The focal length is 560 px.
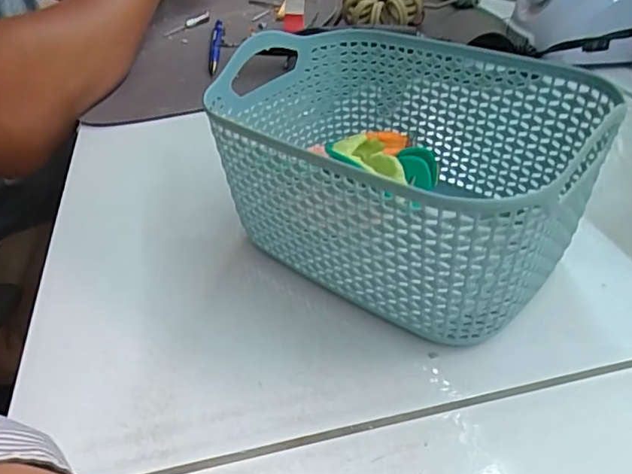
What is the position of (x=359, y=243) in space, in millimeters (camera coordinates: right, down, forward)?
(17, 3, 221)

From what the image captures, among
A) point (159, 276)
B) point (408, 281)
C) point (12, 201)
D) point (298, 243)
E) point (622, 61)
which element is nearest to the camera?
point (408, 281)

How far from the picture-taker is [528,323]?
0.242 meters

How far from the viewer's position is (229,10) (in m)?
0.594

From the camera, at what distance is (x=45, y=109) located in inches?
16.71

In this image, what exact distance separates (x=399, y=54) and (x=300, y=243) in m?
0.120

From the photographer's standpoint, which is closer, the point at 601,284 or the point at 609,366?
the point at 609,366

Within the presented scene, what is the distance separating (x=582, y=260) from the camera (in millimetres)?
269

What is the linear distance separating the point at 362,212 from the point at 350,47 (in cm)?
13.3

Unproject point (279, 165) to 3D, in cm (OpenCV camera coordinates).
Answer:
(-1.5, -2.9, 22.5)

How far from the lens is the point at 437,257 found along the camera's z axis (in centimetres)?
19.9

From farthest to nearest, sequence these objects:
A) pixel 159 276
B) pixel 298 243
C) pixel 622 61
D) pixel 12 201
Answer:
pixel 12 201, pixel 622 61, pixel 159 276, pixel 298 243

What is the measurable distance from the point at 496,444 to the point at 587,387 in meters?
0.047

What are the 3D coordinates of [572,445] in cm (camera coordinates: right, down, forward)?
(9.2, 7.4, 20.1)

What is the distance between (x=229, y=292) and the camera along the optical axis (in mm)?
276

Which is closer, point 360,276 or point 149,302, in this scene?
point 360,276

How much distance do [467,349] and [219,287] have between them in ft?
0.402

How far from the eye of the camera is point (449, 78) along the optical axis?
0.290 m

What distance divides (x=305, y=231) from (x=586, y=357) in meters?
0.126

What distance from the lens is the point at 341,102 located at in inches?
12.81

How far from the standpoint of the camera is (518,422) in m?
0.208
